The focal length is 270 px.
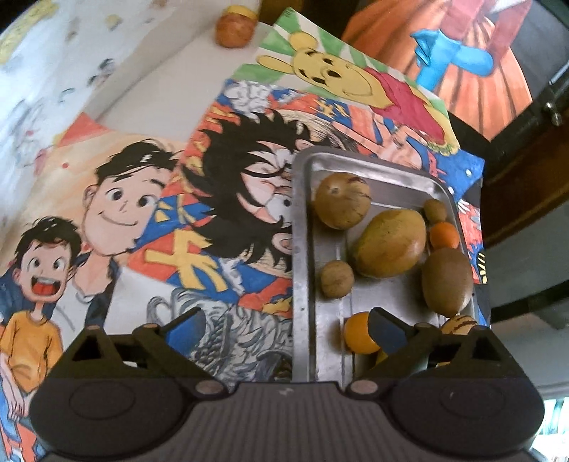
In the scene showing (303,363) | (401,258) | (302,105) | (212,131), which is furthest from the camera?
(302,105)

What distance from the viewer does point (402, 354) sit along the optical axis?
0.07 m

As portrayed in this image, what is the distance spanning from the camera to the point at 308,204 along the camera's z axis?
224mm

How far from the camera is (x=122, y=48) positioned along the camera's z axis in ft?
0.53

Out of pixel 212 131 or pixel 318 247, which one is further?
pixel 212 131

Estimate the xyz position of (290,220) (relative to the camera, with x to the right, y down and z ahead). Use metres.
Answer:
(0.003, -0.022, 0.222)

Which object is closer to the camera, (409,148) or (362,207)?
(362,207)

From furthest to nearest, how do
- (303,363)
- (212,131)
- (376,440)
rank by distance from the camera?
1. (212,131)
2. (303,363)
3. (376,440)

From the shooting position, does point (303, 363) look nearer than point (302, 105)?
Yes

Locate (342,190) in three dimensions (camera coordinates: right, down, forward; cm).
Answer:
(4.4, -4.4, 20.1)

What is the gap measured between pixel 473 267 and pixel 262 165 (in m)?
0.27

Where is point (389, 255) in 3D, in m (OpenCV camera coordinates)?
(0.077, 0.007, 0.189)

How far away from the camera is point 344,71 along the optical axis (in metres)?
0.36

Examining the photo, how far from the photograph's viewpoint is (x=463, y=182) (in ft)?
0.95

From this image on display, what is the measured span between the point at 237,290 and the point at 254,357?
0.162 ft

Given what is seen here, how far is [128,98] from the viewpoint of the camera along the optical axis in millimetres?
233

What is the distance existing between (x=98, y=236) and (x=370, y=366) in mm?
242

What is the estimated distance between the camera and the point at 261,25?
0.35 metres

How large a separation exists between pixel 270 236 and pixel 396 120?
0.882 ft

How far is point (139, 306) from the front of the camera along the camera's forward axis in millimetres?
156

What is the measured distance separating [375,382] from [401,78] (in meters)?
0.54

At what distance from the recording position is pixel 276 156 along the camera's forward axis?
0.25 meters

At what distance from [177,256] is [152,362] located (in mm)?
121
